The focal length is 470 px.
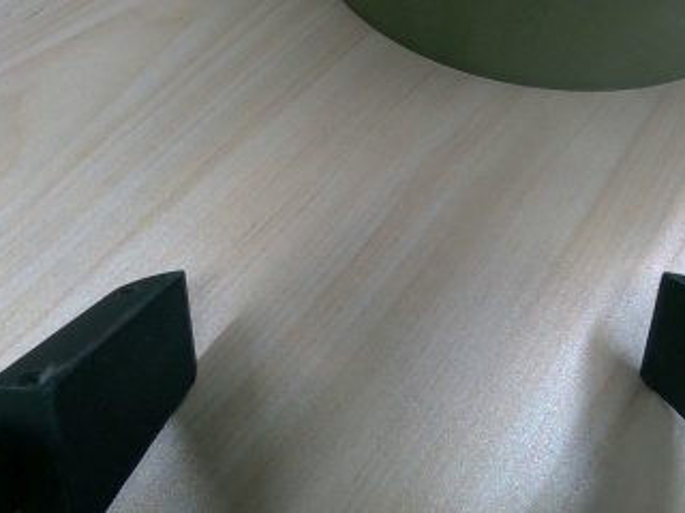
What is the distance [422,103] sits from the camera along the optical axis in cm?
12.8

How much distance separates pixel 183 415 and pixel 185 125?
7.7 cm

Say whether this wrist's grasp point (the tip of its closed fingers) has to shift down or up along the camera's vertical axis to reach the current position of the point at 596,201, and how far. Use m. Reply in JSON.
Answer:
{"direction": "up", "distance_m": 0.021}

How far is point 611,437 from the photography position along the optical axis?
87mm

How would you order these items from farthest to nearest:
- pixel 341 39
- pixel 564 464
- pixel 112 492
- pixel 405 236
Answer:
pixel 341 39, pixel 405 236, pixel 564 464, pixel 112 492

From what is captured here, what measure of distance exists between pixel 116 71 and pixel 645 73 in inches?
5.90

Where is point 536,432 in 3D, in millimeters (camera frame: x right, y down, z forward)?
(38, 35, 88)

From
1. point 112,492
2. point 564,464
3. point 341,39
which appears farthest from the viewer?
point 341,39

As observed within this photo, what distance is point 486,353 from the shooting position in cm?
9.6

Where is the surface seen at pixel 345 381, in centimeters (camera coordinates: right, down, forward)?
(0.1, 2.6, 9.6)

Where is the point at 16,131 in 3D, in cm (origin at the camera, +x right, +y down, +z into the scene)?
(-8.9, -3.4, 13.3)

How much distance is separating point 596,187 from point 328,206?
0.222ft

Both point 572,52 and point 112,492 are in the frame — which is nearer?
point 112,492

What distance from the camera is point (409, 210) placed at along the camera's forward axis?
11.3 centimetres

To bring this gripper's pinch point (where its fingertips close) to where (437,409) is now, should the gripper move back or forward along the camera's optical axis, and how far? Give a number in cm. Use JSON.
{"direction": "back", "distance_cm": 2.1}

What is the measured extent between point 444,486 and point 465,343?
0.028 metres

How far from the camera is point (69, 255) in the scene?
4.48 inches

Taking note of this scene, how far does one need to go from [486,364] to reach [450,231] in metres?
0.032

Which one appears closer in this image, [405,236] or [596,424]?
[596,424]

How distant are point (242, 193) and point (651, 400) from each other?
0.103 meters

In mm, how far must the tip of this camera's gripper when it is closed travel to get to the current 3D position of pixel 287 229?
34

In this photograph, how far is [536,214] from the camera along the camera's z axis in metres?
0.110

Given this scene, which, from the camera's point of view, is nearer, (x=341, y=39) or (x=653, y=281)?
(x=653, y=281)

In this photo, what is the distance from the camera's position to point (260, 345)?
0.101m

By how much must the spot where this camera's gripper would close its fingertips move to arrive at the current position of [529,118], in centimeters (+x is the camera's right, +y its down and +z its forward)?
(3.3, -4.5, 1.1)

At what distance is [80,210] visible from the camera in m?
0.119

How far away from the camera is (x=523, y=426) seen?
0.089 meters
